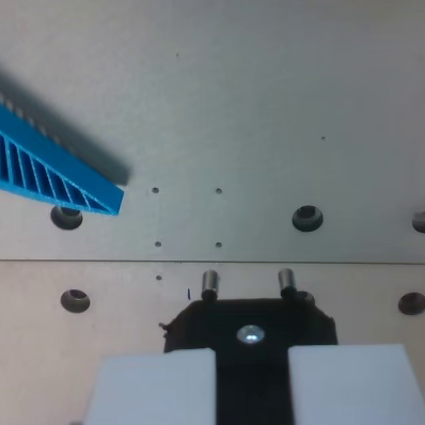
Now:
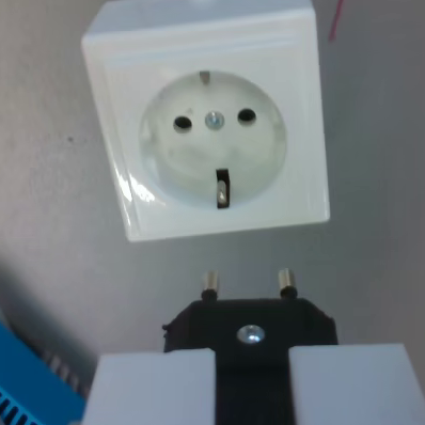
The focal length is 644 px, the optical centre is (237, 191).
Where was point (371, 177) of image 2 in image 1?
out of view
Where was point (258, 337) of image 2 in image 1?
moved
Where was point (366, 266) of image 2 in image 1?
out of view
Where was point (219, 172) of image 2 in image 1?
out of view
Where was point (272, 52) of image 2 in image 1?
out of view
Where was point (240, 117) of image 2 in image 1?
out of view
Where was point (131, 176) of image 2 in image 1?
out of view
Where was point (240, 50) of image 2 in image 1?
out of view
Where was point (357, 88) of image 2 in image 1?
out of view
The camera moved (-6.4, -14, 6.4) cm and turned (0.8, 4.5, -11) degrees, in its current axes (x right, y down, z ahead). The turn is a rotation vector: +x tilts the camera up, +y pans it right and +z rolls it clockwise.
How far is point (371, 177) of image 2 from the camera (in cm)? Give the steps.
Same point in image 1: out of view, so can't triangulate
Depth by eye ~ 23.3 cm
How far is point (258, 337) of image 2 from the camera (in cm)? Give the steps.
Same point in image 1: it moved, so can't triangulate
Depth by eye ~ 11.4 cm
